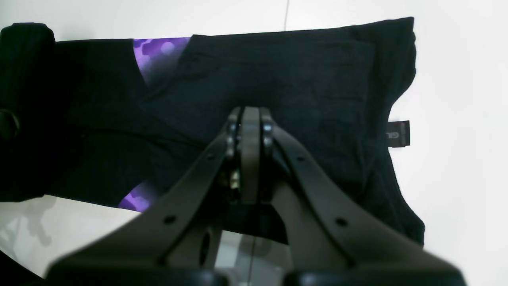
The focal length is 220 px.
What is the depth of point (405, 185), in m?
0.18
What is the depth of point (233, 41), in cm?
20.4
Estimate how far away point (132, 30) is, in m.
0.23
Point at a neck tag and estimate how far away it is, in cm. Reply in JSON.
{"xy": [397, 134], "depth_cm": 17.8}
